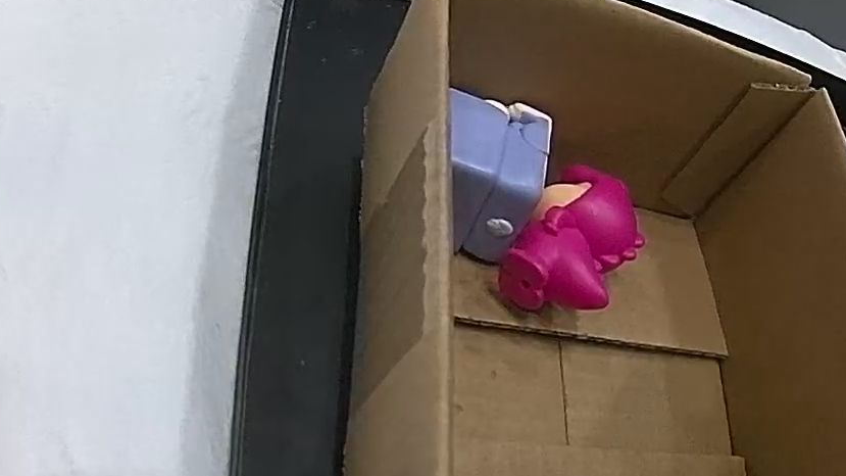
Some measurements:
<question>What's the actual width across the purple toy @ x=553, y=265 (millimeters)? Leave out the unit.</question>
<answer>32</answer>
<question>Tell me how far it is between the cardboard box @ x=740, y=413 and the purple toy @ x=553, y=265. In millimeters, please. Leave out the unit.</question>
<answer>99</answer>
